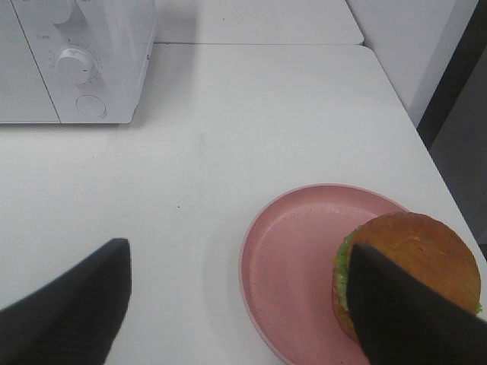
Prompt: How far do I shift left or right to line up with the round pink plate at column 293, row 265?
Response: right 54mm

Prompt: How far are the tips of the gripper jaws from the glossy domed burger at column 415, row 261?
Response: 209mm

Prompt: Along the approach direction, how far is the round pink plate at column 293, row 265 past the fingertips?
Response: 223mm

